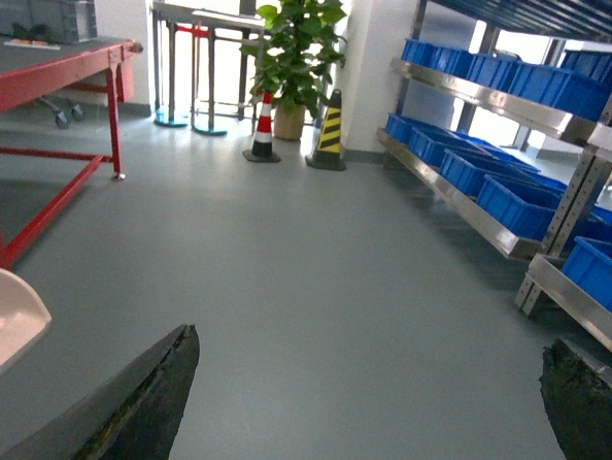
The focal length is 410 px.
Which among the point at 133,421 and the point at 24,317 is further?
the point at 24,317

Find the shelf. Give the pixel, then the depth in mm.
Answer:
[496, 226], 1949 mm

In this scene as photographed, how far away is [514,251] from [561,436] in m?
1.968

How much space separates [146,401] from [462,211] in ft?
7.611

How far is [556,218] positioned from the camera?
5.758ft

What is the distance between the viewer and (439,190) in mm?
2473

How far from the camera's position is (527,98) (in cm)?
180.9

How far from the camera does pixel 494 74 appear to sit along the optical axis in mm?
2064

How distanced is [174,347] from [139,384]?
0.039 feet

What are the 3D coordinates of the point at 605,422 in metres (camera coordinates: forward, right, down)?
(0.073, 0.055, 0.035)

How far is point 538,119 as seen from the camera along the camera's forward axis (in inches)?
67.58

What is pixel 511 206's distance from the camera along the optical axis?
74.79 inches

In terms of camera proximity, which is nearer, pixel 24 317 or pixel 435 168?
pixel 24 317

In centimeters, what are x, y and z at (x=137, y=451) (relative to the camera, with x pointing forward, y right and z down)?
(7.6, -3.1, 4.1)

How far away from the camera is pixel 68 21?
2.160m

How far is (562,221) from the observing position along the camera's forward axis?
5.688 feet

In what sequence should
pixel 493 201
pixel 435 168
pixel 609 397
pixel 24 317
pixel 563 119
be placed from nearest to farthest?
1. pixel 609 397
2. pixel 24 317
3. pixel 563 119
4. pixel 493 201
5. pixel 435 168

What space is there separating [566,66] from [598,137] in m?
1.027
